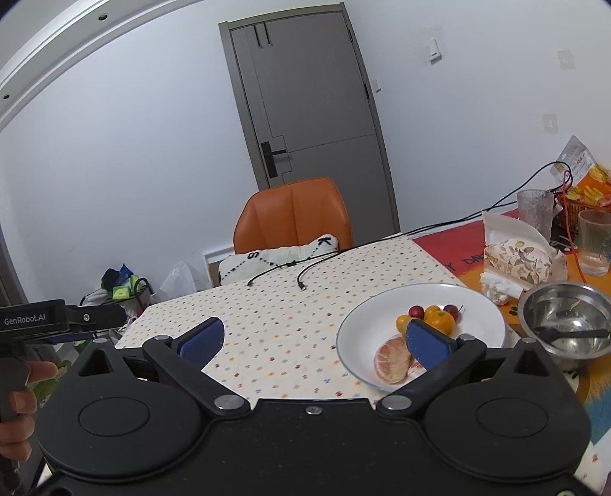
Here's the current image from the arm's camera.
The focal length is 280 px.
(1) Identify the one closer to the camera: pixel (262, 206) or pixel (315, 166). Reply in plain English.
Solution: Pixel (262, 206) is closest.
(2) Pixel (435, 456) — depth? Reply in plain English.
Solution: Roughly 0.04 m.
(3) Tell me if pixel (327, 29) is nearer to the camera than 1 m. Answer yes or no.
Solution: no
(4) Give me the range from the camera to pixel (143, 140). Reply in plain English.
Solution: Approximately 1.59 m.
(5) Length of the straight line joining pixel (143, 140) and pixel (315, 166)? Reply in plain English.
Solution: Best guess: 1.21 m.
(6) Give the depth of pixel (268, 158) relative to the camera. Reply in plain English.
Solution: Pixel (268, 158) sits about 1.76 m away.
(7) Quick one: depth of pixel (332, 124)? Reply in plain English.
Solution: 1.75 m from the camera.
